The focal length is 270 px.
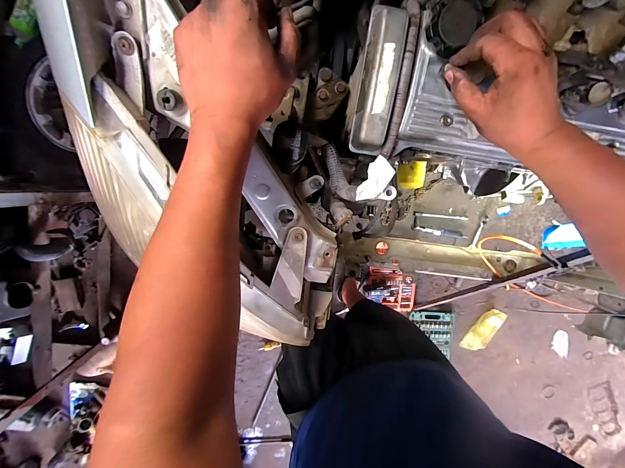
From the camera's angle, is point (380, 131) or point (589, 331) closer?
point (380, 131)

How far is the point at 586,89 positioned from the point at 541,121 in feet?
0.49

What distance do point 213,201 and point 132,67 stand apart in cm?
19.2

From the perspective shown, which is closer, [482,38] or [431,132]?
[482,38]

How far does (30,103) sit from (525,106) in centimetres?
160.6

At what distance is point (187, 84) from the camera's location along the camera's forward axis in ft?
0.81

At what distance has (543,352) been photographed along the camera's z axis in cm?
156.5

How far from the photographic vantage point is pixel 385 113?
0.37 metres

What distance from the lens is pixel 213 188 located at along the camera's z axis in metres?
0.22

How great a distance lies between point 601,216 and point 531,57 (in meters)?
0.18

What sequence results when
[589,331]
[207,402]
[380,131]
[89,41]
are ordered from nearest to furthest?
1. [207,402]
2. [89,41]
3. [380,131]
4. [589,331]

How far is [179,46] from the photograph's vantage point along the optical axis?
0.24 m

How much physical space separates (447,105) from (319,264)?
0.29 metres

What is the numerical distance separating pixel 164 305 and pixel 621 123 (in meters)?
0.63

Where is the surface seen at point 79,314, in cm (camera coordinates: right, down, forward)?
(-109.3, 37.8, 126.6)

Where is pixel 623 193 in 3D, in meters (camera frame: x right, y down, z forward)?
(0.307, -0.040, 0.267)

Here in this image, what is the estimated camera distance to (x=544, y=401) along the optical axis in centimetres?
158.4

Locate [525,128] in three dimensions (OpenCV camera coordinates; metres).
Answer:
(0.234, -0.116, 0.296)

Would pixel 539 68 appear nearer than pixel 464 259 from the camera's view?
Yes

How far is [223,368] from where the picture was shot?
21.5cm

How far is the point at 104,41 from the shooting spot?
26.6 centimetres

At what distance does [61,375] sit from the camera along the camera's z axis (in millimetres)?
1095

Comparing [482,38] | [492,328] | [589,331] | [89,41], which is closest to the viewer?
[89,41]
